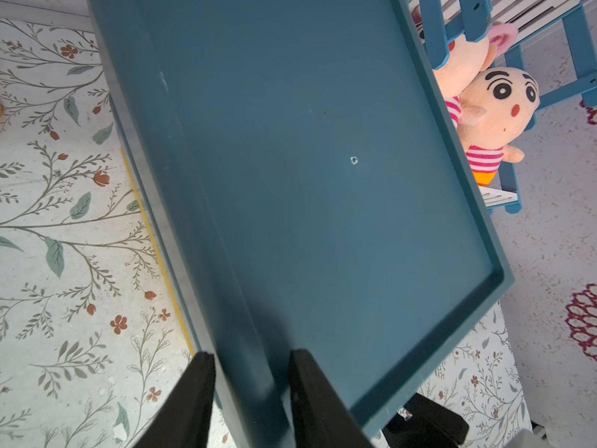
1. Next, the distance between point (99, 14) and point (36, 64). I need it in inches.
Just about 10.6 inches.
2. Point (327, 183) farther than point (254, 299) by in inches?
Depth difference is 1.1 inches.
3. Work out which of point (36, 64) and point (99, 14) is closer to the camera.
I'd say point (99, 14).
